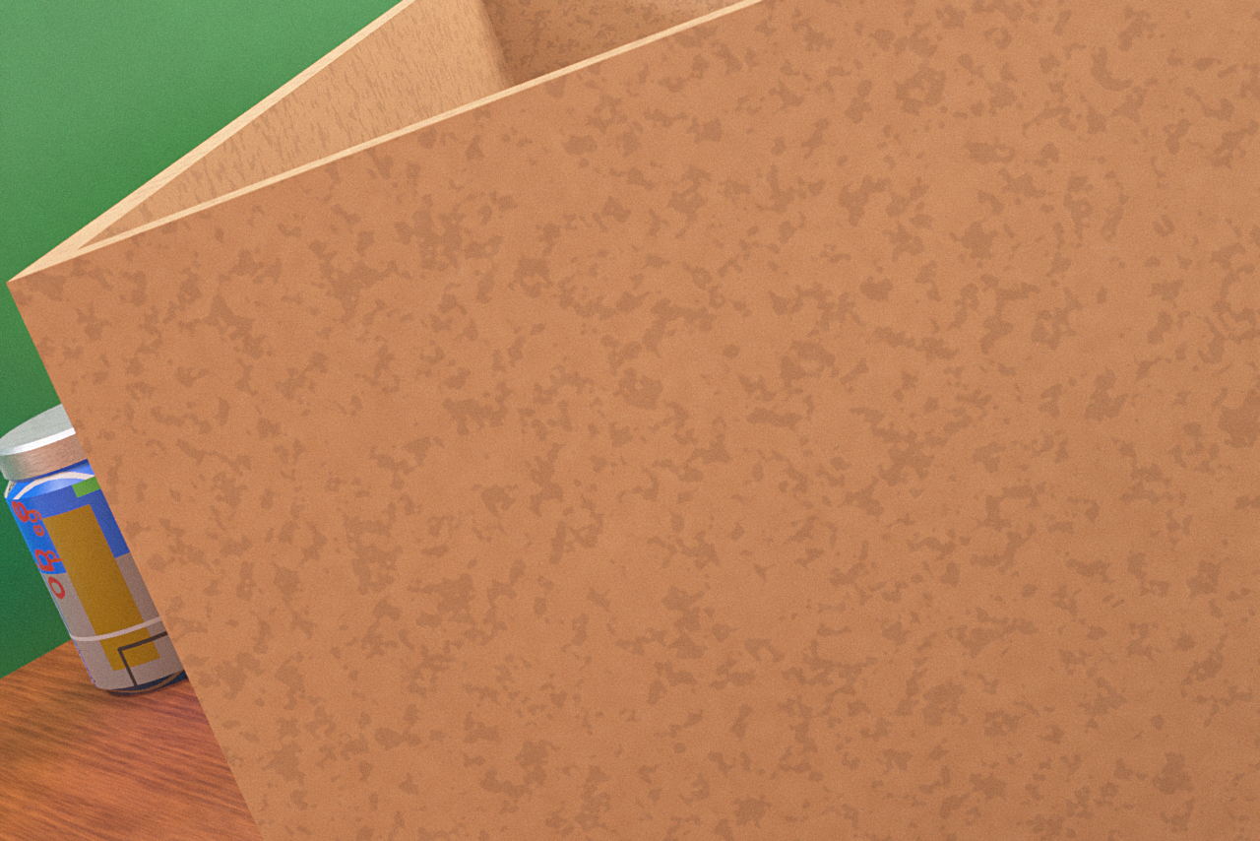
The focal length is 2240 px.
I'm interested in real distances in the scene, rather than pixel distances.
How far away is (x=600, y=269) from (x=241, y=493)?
0.261ft

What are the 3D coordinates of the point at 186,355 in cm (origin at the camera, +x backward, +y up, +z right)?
(-40.6, 1.2, -8.0)

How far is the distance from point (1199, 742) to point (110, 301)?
216 mm

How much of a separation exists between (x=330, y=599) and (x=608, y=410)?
64mm

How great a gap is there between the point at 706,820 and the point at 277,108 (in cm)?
24.6

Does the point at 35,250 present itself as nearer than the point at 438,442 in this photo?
No

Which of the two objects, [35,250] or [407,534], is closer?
[407,534]

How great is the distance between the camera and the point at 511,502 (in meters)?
0.411

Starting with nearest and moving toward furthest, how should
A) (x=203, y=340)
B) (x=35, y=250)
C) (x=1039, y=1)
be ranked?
1. (x=1039, y=1)
2. (x=203, y=340)
3. (x=35, y=250)

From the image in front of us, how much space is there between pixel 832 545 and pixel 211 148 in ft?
0.640

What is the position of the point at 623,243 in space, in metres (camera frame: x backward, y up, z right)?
(-0.395, 0.031, -0.001)

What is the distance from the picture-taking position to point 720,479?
1.335 feet

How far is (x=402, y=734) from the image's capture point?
425 mm

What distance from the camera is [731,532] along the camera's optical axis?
41.0cm

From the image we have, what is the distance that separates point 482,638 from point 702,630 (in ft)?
0.135

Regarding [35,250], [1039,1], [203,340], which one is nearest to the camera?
[1039,1]

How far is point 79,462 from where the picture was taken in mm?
882

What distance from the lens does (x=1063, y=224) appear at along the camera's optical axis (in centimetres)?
39.0

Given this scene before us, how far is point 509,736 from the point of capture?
424 millimetres

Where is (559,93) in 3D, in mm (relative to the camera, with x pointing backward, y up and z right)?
(-388, 57, -12)

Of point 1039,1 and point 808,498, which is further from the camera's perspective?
point 808,498

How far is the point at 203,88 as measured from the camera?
1069mm

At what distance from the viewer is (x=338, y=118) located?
0.644m
